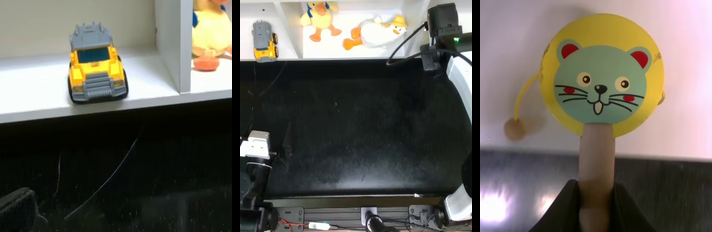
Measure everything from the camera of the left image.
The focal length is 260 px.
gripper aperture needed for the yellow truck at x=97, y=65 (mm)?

roughly 55 mm

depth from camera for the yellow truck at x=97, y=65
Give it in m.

roughly 0.272 m

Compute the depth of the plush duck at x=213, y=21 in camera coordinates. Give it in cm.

roughly 34.5 cm

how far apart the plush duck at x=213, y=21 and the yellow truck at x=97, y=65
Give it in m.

roughly 0.174 m

